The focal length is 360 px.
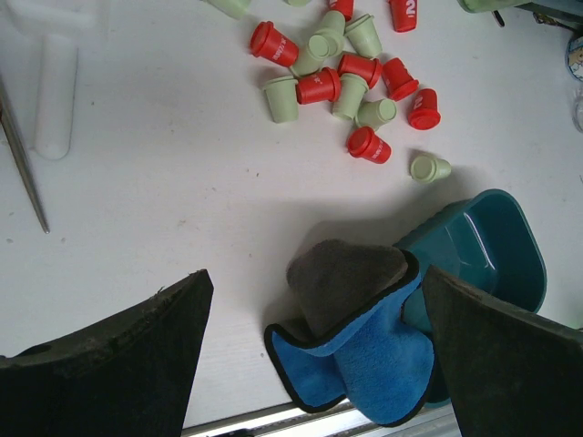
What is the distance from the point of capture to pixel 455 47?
48.4cm

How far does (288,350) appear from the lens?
0.363 meters

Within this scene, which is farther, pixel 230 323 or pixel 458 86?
pixel 458 86

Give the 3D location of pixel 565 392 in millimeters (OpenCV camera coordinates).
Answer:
(54, 34, 70)

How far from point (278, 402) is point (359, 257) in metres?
0.175

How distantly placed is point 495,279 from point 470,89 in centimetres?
26.4

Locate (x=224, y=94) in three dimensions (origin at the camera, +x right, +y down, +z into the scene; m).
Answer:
(-0.068, -0.127, 0.360)

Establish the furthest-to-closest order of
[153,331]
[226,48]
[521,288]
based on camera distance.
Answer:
[521,288], [226,48], [153,331]

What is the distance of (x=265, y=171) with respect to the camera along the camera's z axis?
373mm

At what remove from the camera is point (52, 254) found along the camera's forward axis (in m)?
0.299

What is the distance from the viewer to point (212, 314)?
34.6 centimetres

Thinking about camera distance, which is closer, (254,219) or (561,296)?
(254,219)

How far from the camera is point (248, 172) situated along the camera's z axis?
0.366 meters

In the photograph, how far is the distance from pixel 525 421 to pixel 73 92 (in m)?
0.366

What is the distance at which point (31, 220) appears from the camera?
0.966 ft

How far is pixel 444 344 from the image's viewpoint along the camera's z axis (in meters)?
0.121

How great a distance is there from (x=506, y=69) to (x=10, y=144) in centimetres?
61.5

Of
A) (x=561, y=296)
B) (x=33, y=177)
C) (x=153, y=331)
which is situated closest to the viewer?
(x=153, y=331)

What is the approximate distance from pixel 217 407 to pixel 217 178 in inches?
8.77

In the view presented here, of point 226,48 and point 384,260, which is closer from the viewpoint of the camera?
point 384,260

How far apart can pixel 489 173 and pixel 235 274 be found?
0.381 m

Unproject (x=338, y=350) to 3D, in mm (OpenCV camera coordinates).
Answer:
(43, 122, 333)

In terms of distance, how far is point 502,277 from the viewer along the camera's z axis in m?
0.474
